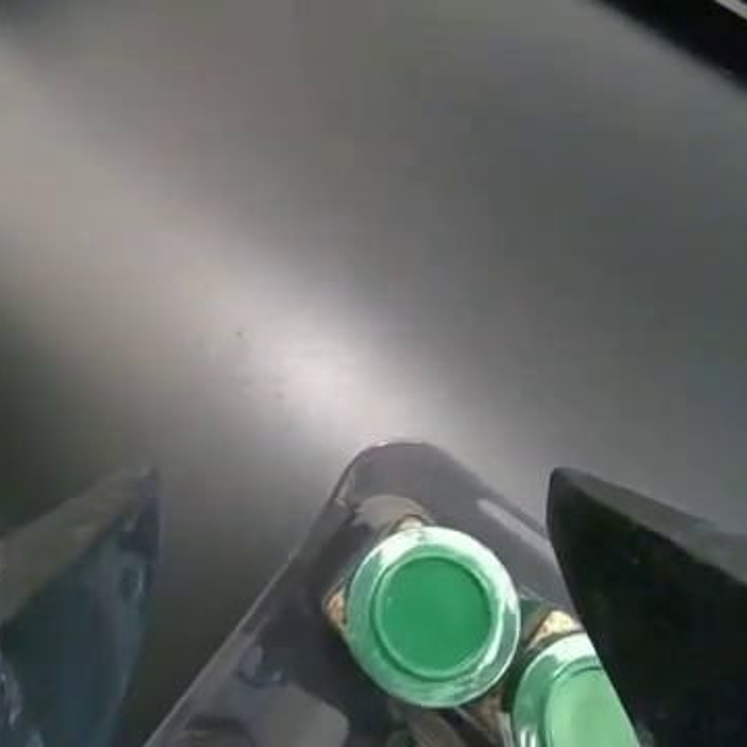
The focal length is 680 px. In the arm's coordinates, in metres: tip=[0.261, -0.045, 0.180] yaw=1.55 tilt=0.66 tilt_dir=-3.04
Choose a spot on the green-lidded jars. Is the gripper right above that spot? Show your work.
Green-lidded jars: pixel (426, 609)
Going straight down, the gripper lands at: (363, 547)
Offset right in the picture ≈ 0.016 m
Offset up in the picture ≈ -0.021 m
Picture right, in the arm's axes = (cos(yaw), sin(yaw)) = (cos(1.55), sin(1.55)) = (0.021, 1.000)
Picture up, in the arm's axes = (-sin(yaw), cos(yaw)) = (-1.000, 0.021)
Move = offset right * picture right + offset up * picture up = 0.016 * (0.021, 1.000) + (-0.021) * (-1.000, 0.021) = (0.021, 0.016) m
New position = tip + move = (0.261, -0.045) + (0.021, 0.016) = (0.282, -0.029) m
Distance to move = sqrt(0.021^2 + 0.016^2) = 0.026 m
Lined up (within 0.02 m)? 0.026 >= 0.02, so no
